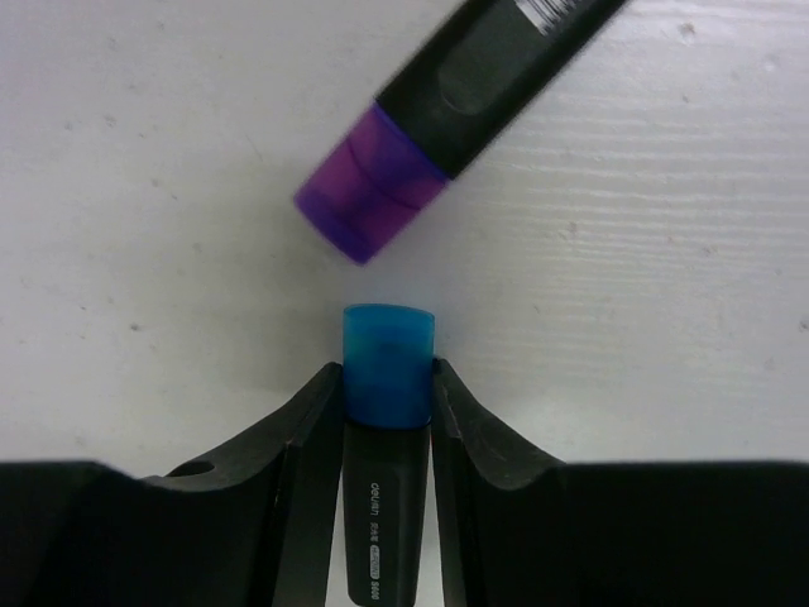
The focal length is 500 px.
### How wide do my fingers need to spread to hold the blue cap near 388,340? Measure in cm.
2.4 cm

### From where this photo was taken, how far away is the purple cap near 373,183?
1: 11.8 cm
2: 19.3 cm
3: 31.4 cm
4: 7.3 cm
1

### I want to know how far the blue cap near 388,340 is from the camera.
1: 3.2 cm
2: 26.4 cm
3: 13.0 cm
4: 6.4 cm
3

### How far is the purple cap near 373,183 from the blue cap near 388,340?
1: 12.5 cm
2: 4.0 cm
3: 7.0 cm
2

